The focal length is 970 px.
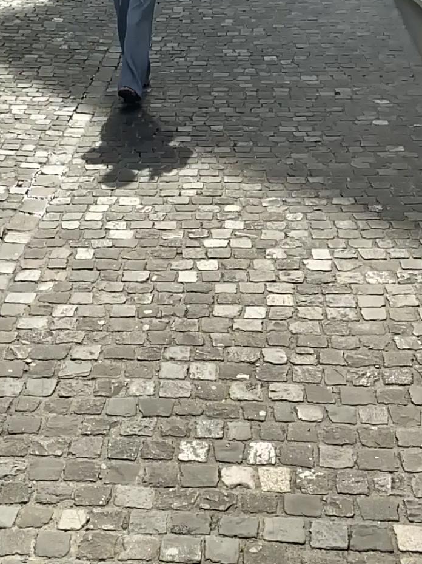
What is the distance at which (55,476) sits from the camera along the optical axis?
2501 mm

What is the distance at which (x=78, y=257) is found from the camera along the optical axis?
380 cm

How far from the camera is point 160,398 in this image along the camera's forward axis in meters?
2.87

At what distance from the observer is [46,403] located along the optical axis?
2825 mm

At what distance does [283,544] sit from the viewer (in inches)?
89.3

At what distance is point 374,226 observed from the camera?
4118 millimetres

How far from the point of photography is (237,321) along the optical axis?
332 centimetres

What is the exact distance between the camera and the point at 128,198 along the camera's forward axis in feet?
14.4

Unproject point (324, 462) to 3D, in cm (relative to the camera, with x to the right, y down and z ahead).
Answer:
(30, 48, 258)

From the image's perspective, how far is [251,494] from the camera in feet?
8.03

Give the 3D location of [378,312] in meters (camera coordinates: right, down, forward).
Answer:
(0.58, 0.10, 3.39)
